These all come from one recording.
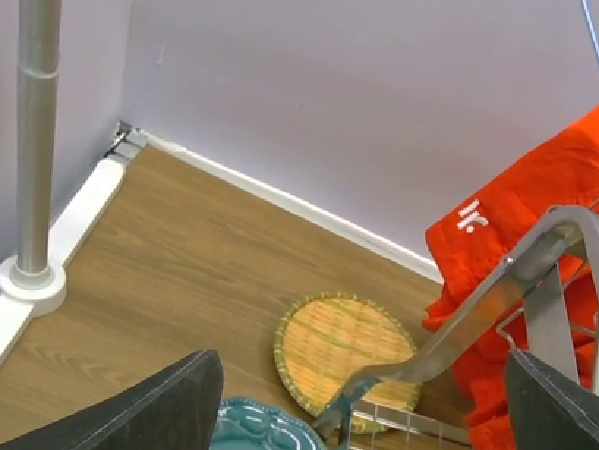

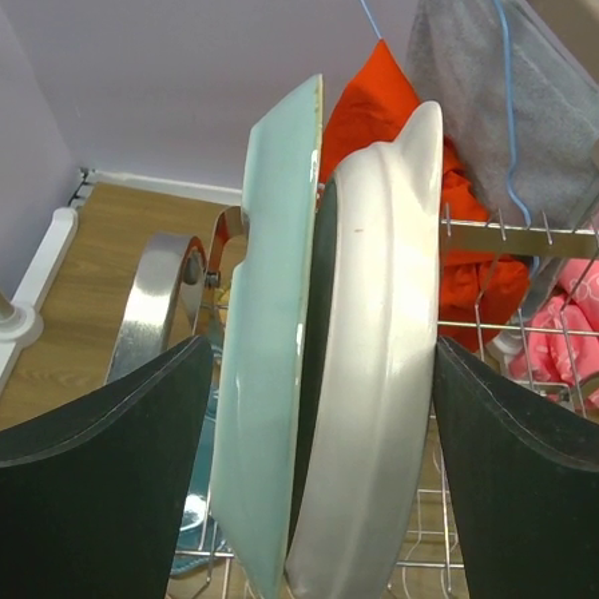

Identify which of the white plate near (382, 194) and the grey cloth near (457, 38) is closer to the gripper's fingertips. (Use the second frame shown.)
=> white plate
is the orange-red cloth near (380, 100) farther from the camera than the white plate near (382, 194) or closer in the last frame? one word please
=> farther
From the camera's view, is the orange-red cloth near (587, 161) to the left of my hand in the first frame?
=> no
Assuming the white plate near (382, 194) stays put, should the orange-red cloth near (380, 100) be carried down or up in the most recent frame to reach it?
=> down
